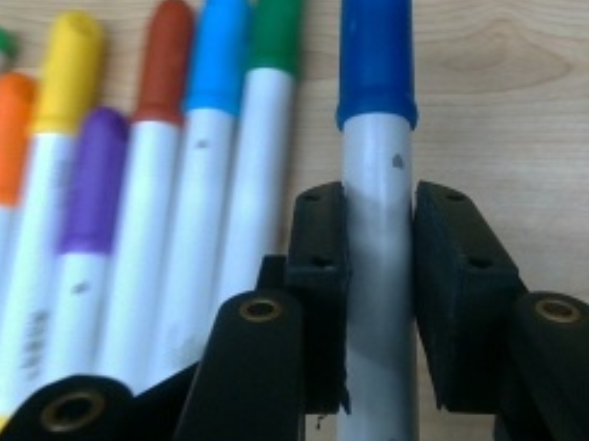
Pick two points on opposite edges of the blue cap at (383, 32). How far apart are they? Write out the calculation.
Real size ≈ 1.7 cm
Edges: (340, 32), (410, 32)
Size in the image = 410 - 340 = 70 px
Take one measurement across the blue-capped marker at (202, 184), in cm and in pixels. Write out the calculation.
Real size ≈ 1.4 cm
Edges: (179, 182), (227, 188)
Size in the image = √((227 - 179)² + (188 - 182)²) = 48 px
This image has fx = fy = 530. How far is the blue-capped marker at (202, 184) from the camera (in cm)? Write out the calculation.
Depth = focal length × real size / size in the image = 530 × 1.4 / 48 = 15.5 cm
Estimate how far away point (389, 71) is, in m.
0.114
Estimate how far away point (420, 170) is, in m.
0.156
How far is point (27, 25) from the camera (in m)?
0.193
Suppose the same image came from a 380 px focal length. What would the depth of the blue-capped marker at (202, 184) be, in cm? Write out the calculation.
Depth = focal length × real size / size in the image = 380 × 1.4 / 48 = 11.1 cm
